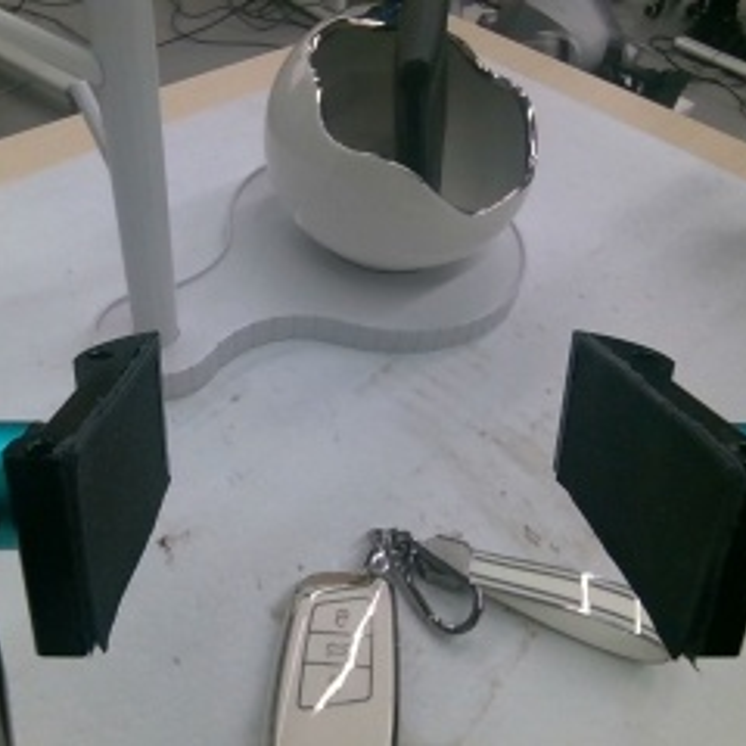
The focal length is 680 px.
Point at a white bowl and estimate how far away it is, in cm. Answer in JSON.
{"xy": [399, 225], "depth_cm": 29.7}
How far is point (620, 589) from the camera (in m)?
0.244
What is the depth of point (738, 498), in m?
0.071
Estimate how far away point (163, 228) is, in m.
0.260
